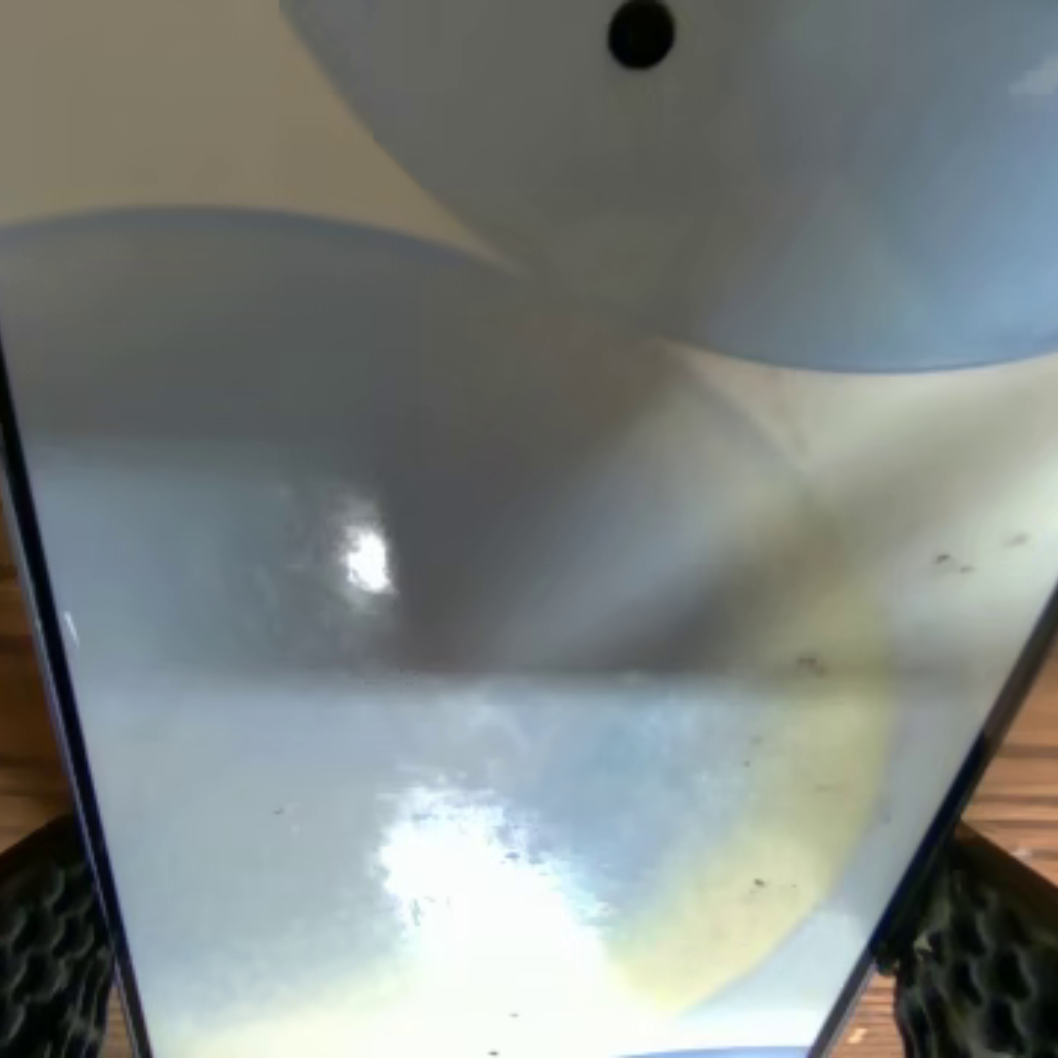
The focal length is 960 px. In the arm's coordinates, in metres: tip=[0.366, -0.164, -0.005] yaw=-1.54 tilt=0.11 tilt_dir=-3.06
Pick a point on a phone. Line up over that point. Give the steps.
Phone: pixel (589, 348)
Spot straight below the gripper: (460, 869)
Gap right in the image ≈ 0.008 m
Gap up in the image ≈ 0.057 m
Image right, in the arm's axes = (cos(yaw), sin(yaw)) = (cos(-1.54), sin(-1.54)) = (0.031, -1.000)
Image up, in the arm's axes = (-sin(yaw), cos(yaw)) = (1.000, 0.031)
Move = gap right × image right + gap up × image up = 0.008 × (0.031, -1.000) + 0.057 × (1.000, 0.031) = (0.057, -0.006) m
Target = tip + move = (0.366, -0.164) + (0.057, -0.006) = (0.423, -0.170) m
Distance to move = √(0.057² + (-0.006)²) = 0.057 m
Lined up to begin with (within 0.02 m)? 0.057 ≥ 0.02, so no
